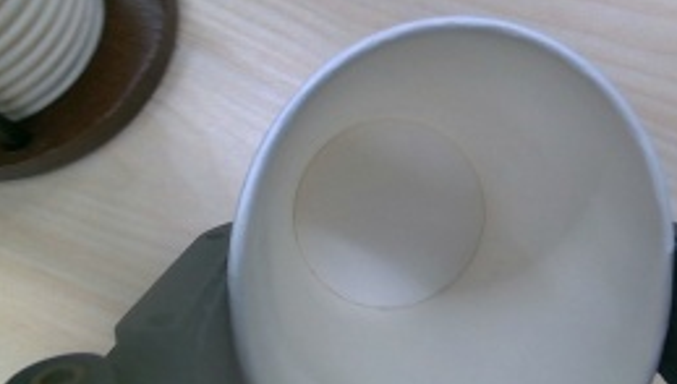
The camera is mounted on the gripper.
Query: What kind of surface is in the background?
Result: A light wood-grain surface
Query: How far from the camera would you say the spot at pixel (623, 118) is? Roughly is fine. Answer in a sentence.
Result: The spot at pixel (623, 118) is at a depth of 82 millimetres.
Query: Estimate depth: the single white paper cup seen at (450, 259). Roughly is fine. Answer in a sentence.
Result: The distance between the lens and the single white paper cup seen at (450, 259) is 145 millimetres.
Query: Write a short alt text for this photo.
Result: Looking down into an empty white cup
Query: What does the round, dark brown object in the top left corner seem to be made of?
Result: Dark wood, by the look of it
